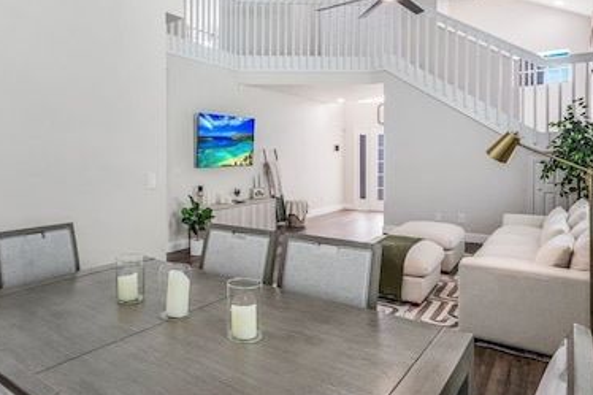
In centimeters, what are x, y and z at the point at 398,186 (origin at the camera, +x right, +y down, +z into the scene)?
(150, -19, 751)

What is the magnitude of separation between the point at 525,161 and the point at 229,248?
5574mm

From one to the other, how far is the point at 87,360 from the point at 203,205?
502 centimetres

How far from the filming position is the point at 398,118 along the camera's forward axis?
7372 millimetres

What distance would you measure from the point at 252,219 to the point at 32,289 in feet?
16.6

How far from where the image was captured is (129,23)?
10.8ft

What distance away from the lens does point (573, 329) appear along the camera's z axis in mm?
1222

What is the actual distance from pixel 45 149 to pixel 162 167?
42.2 inches

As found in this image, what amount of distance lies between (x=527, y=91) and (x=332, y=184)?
4306mm

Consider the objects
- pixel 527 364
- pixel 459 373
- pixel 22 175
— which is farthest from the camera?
pixel 527 364

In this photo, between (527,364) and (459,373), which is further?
(527,364)

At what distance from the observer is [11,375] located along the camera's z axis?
0.82m

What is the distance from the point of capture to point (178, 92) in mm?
5859

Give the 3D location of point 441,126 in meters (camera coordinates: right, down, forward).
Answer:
(2.04, -1.06, 7.17)

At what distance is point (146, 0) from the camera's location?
3.41 m

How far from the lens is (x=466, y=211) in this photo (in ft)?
23.6

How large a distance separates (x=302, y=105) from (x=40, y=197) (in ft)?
22.1

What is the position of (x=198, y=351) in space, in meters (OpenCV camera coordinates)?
(-0.32, 0.48, 1.48)

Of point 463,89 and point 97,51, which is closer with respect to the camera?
point 97,51

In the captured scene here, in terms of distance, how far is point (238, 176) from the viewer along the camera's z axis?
7248 millimetres

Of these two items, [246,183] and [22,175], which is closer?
[22,175]

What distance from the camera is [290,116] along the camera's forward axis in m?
8.66

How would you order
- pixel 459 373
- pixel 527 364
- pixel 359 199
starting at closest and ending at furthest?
pixel 459 373, pixel 527 364, pixel 359 199
